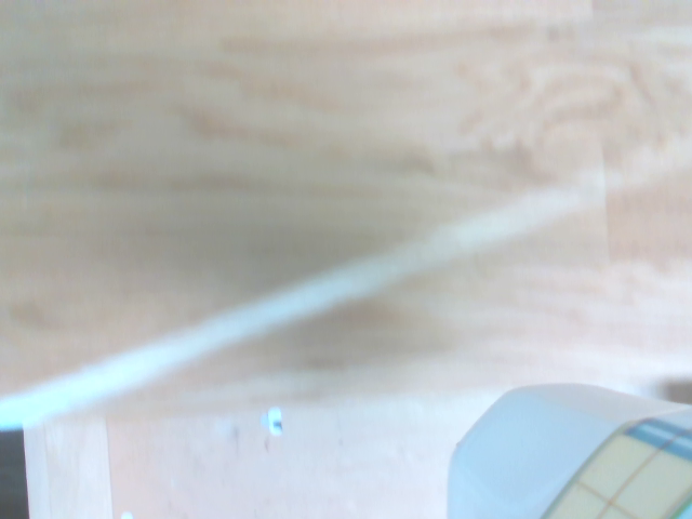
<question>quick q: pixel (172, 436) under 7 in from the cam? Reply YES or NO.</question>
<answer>NO</answer>
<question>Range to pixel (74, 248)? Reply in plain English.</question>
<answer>The distance between the camera and pixel (74, 248) comes out to 10.1 in.</answer>
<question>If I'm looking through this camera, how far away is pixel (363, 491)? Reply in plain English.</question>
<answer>Seen from the camera, pixel (363, 491) lies at a depth of 17.3 in.</answer>
